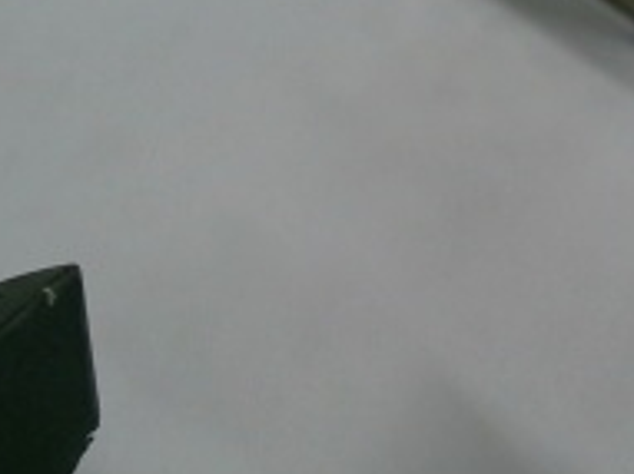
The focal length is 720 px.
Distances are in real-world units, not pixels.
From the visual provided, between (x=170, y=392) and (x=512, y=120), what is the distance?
0.107m

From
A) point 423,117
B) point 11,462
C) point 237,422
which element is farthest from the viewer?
point 423,117

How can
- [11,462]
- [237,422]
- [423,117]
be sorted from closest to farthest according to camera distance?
[11,462] < [237,422] < [423,117]

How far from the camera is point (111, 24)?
20.7 centimetres

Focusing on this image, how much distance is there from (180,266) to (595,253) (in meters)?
0.097

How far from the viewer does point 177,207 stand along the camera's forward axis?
0.177m

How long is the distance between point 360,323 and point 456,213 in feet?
0.120

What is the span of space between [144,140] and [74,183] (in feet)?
0.065

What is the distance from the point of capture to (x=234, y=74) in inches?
7.72

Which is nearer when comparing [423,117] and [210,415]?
[210,415]

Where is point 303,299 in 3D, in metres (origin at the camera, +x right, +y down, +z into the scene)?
(-0.003, 0.014, 0.164)

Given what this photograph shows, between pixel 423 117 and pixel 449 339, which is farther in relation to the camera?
pixel 423 117

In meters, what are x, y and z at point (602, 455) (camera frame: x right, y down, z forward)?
(0.059, 0.046, 0.144)

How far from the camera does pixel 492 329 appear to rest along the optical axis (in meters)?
0.158

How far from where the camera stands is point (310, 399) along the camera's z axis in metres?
0.153

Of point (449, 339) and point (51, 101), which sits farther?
point (51, 101)

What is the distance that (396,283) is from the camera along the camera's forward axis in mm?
165

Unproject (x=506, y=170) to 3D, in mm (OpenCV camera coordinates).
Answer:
(48, -17, 178)

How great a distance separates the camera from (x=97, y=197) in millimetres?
180

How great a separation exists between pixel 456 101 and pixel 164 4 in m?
0.087

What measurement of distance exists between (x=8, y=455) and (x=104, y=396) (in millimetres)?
83

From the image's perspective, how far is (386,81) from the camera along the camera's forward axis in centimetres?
19.3

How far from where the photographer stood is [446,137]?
183 millimetres
